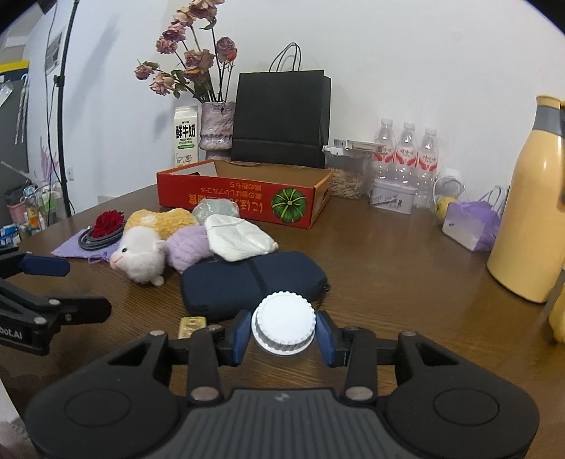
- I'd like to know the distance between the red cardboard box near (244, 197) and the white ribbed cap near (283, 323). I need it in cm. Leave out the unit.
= 33.2
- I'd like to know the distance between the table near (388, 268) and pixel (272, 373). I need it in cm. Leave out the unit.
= 22.1
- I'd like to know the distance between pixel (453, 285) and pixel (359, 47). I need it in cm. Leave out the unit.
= 66.5
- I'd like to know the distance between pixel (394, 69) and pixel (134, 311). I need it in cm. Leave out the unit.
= 78.3
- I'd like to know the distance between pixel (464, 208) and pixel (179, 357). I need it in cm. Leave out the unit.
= 52.3
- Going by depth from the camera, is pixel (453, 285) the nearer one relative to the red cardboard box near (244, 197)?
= yes
